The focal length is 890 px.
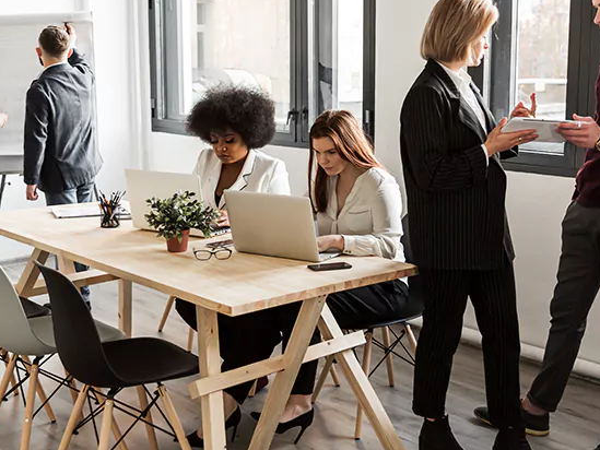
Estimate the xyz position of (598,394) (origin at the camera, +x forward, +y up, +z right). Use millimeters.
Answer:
(3725, -717, 1258)

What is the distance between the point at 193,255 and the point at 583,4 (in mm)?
1998

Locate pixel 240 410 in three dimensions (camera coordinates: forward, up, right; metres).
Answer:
(3.55, -0.74, -0.23)

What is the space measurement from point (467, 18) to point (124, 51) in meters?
4.41

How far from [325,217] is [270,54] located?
247 centimetres

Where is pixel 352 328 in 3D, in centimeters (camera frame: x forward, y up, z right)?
(325, -38, 19)

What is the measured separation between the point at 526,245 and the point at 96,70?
149 inches

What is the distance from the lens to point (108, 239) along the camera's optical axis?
3.45 m

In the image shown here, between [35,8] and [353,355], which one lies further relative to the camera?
[35,8]

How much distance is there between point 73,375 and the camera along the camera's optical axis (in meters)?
2.71

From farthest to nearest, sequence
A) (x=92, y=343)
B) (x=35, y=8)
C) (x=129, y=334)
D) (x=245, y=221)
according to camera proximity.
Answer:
1. (x=35, y=8)
2. (x=129, y=334)
3. (x=245, y=221)
4. (x=92, y=343)

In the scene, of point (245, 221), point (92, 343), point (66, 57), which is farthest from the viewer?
point (66, 57)

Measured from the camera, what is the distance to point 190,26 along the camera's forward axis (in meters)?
6.39

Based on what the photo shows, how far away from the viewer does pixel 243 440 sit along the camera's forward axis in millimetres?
3281

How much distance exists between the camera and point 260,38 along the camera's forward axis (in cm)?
572

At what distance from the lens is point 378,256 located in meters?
3.12

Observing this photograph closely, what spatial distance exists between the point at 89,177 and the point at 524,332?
2.54 m

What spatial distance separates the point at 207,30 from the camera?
6.23 meters

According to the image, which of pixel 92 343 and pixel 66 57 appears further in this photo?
pixel 66 57

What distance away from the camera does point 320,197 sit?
137 inches

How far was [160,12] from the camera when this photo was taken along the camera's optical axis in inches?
257

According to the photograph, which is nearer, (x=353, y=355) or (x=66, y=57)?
(x=353, y=355)

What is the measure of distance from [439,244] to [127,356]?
1.08 metres
